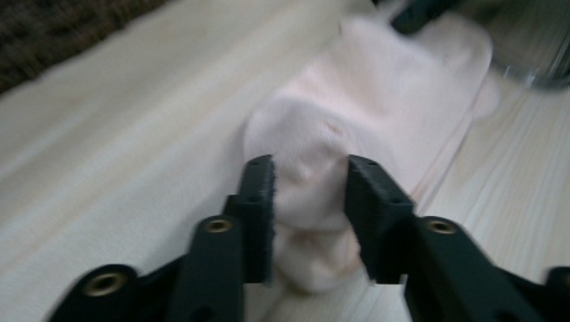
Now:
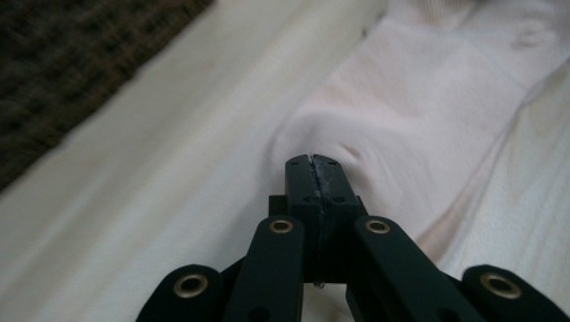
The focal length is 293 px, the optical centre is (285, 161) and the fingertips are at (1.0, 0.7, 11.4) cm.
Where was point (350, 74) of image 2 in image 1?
[323, 69]
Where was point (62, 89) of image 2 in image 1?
[51, 20]
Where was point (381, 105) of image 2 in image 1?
[350, 100]
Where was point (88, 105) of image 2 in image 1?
[74, 43]
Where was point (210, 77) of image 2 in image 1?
[201, 41]
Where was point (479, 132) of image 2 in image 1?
[434, 133]
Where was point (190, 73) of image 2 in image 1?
[182, 34]
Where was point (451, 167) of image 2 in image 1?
[412, 158]
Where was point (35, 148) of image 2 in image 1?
[12, 75]
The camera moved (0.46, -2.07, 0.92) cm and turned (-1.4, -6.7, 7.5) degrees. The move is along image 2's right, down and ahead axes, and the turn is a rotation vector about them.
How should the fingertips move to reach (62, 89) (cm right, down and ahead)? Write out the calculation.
Match in image 1: (51, 20)
Lens distortion: small
With the camera's turn undone = (51, 20) rotated by (1.4, 6.7, -7.5) degrees = (85, 51)
Shift in y = 51 - 89 = -38 px
Pixels from centre = 51 - 161 = -110 px
Depth = (focal length × move down - pixels from centre × move ahead) / shift = (293 × (-2.07) - (-110) × 0.92) / (-38) = (-606.51 - (-101.2)) / (-38) = -505.31 / (-38) = 13.3 cm
Right of the camera = (x - centre x) × depth / focal length = (62 - 285) × 13.3 / 293 = -10.1 cm
Down from the camera = (y - centre y) × depth / focal length = (89 - 161) × 13.3 / 293 = -3.3 cm
From the fingertips = (right, down, depth) - fingertips = (-10.1, -3.3, 13.3) - (1.0, 0.7, 11.4) = (-11.1, -4.0, 1.9) cm
Between the fingers? no
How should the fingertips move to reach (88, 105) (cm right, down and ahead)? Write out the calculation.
Match in image 1: (74, 43)
Lens distortion: small
With the camera's turn undone = (74, 43) rotated by (1.4, 6.7, -7.5) degrees = (108, 68)
Shift in y = 68 - 105 = -37 px
Pixels from centre = 68 - 161 = -93 px
Depth = (focal length × move down - pixels from centre × move ahead) / shift = (293 × (-2.07) - (-93) × 0.92) / (-37) = (-606.51 - (-85.56)) / (-37) = -520.95 / (-37) = 14.1 cm
Right of the camera = (x - centre x) × depth / focal length = (88 - 285) × 14.1 / 293 = -9.5 cm
Down from the camera = (y - centre y) × depth / focal length = (105 - 161) × 14.1 / 293 = -2.7 cm
From the fingertips = (right, down, depth) - fingertips = (-9.5, -2.7, 14.1) - (1.0, 0.7, 11.4) = (-10.5, -3.4, 2.7) cm
Between the fingers? no
